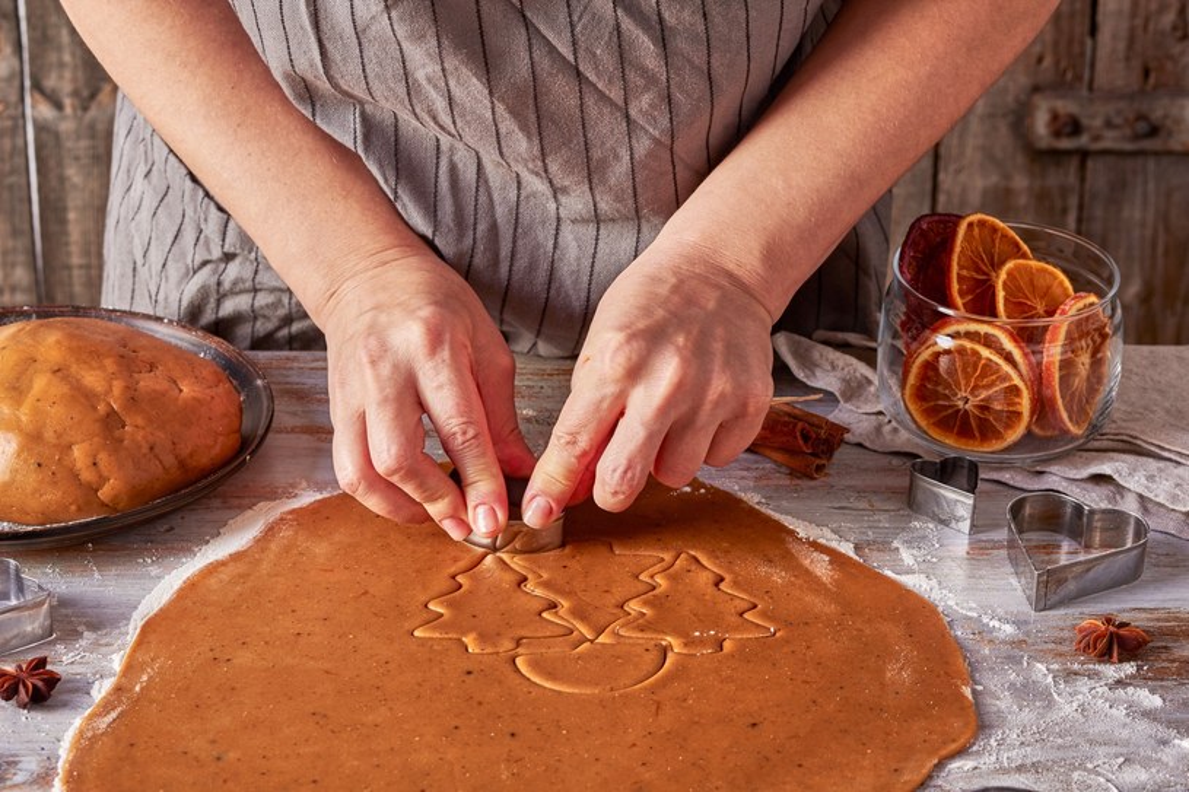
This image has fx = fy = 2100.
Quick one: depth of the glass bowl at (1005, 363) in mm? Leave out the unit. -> 987
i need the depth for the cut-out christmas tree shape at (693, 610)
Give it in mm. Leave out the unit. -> 938
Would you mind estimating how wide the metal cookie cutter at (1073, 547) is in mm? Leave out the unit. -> 64
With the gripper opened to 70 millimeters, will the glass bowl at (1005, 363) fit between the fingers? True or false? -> false
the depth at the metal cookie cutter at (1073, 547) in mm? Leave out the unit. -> 996
